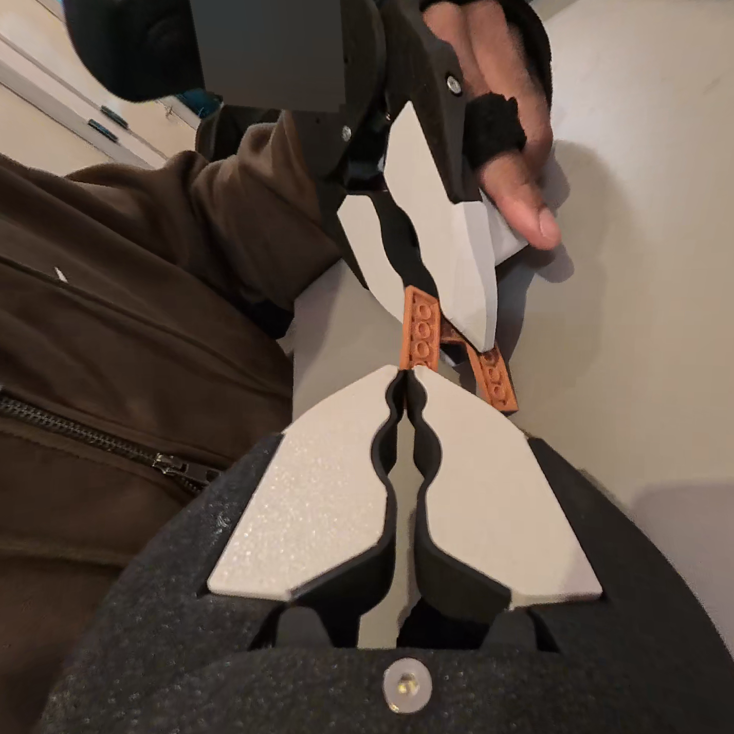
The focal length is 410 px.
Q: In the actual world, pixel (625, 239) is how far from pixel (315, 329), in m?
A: About 0.218 m.
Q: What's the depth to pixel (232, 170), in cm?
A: About 32.8 cm.
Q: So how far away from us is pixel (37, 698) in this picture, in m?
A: About 0.169 m.
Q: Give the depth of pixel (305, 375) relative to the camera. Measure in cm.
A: About 30.5 cm.
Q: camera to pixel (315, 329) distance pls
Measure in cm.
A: About 32.5 cm.
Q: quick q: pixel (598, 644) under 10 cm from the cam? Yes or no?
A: Yes.
